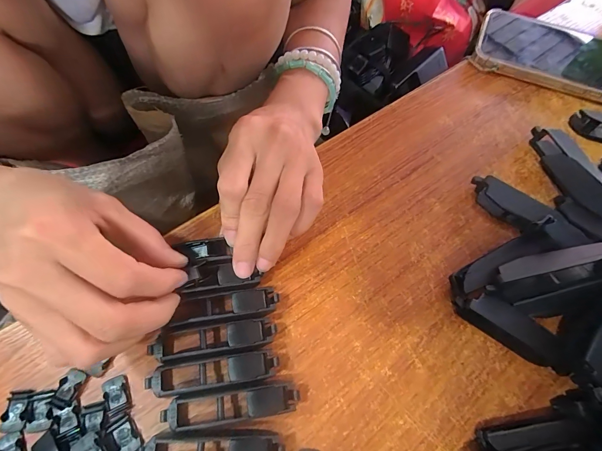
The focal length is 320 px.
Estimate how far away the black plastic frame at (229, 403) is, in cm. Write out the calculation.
Endpoints: (159, 417), (299, 396)
Physical size ~ 8.0 cm
Size in the image = sqrt((299 - 159)**2 + (417 - 396)**2) = 142 px
Distance = focal length * physical size / size in the image = 320 * 8.0 / 142 = 18.0 cm
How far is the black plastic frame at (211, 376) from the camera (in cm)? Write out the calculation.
Endpoints: (144, 385), (277, 362)
Physical size ~ 7.8 cm
Size in the image = sqrt((277 - 144)**2 + (385 - 362)**2) = 135 px
Distance = focal length * physical size / size in the image = 320 * 7.8 / 135 = 18.5 cm
